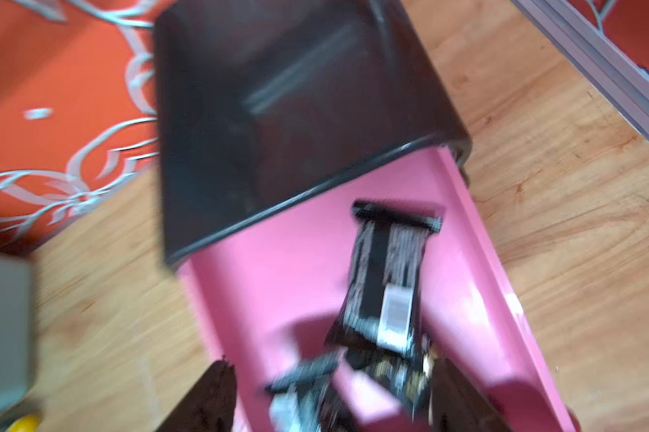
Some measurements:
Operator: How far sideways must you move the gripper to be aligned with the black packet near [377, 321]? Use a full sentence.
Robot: To line the gripper up with the black packet near [377, 321], it needs to move 2.4 cm to the right.
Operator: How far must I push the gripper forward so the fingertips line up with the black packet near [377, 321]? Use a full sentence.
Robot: The forward distance from the fingertips along the tool axis to the black packet near [377, 321] is 6.4 cm.
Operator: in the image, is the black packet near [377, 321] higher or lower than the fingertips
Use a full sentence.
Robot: In the image, the black packet near [377, 321] appears higher than the fingertips.
